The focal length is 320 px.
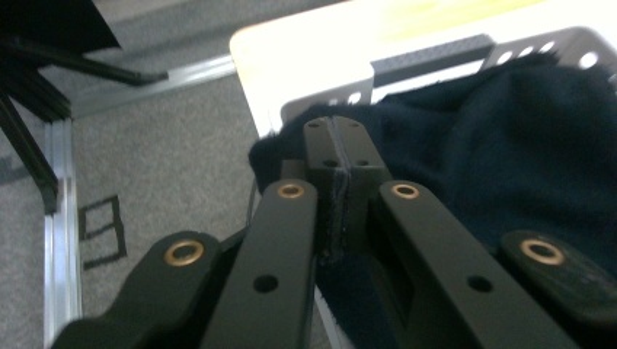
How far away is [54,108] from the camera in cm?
104.4

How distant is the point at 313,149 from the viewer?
100 millimetres

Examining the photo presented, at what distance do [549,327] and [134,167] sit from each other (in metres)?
1.12

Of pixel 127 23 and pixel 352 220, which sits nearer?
pixel 352 220

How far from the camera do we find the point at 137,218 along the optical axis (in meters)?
0.93

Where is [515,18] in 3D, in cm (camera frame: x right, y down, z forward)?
(21.3, -15.9, 31.8)

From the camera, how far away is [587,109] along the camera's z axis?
17.8 centimetres

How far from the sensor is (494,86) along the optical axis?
0.635 ft

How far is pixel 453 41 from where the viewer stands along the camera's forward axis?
0.19m

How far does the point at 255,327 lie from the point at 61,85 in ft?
4.80

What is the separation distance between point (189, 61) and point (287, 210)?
4.140ft

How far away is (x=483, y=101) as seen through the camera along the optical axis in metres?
0.19

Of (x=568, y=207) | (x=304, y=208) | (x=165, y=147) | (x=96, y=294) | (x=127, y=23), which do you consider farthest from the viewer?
(x=127, y=23)

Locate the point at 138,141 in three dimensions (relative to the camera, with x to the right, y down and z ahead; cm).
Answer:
(-55.8, -10.6, 104.1)

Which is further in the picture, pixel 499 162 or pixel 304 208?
pixel 499 162

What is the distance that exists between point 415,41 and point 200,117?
91.0cm

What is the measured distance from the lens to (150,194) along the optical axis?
0.96m
